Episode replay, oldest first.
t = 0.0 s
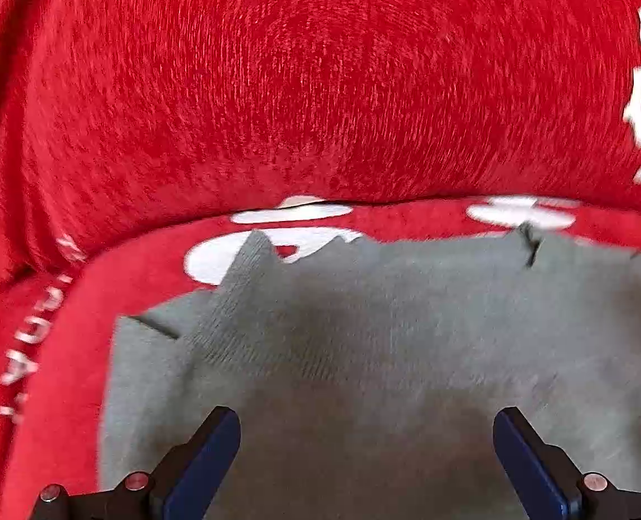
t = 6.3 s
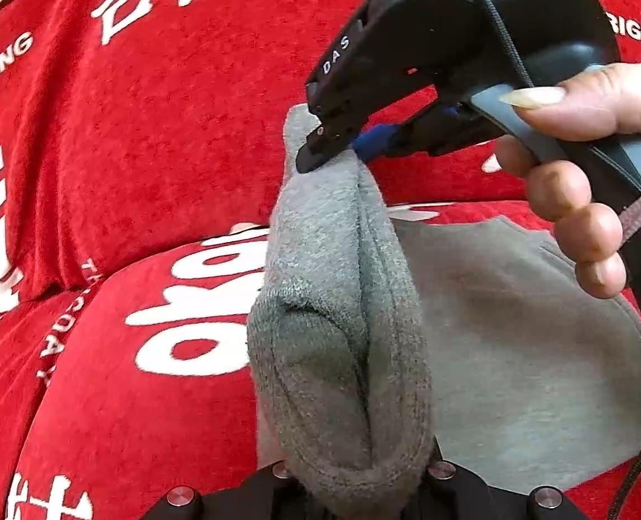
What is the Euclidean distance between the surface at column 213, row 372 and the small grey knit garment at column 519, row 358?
Taking depth into account, the surface at column 213, row 372 and the small grey knit garment at column 519, row 358 are 21.8 centimeters apart.
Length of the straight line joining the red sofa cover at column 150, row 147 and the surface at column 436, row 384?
The distance from the red sofa cover at column 150, row 147 to the surface at column 436, row 384 is 35.7 centimeters.
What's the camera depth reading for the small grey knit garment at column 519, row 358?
The camera sees the small grey knit garment at column 519, row 358 at a depth of 18.6 centimeters.
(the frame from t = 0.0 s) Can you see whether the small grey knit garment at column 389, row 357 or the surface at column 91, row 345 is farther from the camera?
From the camera's viewpoint, the farther of the small grey knit garment at column 389, row 357 and the surface at column 91, row 345 is the surface at column 91, row 345.
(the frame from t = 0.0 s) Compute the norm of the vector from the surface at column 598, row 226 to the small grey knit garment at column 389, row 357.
The Euclidean distance from the surface at column 598, row 226 to the small grey knit garment at column 389, row 357 measures 24.4 centimeters.
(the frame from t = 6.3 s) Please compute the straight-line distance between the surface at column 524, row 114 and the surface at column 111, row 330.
In the real scene, the surface at column 524, row 114 and the surface at column 111, row 330 are separated by 38.3 centimeters, point to point.
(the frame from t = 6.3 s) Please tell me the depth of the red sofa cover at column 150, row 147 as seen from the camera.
The camera is separated from the red sofa cover at column 150, row 147 by 33.2 centimeters.
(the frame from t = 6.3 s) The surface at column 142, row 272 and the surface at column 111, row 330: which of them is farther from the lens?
Comparing the surface at column 142, row 272 with the surface at column 111, row 330, the object at greater depth is the surface at column 142, row 272.
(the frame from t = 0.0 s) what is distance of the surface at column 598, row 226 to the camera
The distance between the lens and the surface at column 598, row 226 is 23.6 centimeters.
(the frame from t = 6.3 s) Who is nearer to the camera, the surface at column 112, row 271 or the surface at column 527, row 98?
Checking the surface at column 112, row 271 against the surface at column 527, row 98, the one with less depth is the surface at column 527, row 98.
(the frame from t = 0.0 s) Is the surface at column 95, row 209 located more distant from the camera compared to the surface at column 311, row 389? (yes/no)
yes
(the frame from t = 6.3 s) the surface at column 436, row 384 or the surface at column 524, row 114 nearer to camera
From the camera's viewpoint, the closer of the surface at column 436, row 384 and the surface at column 524, row 114 is the surface at column 524, row 114.
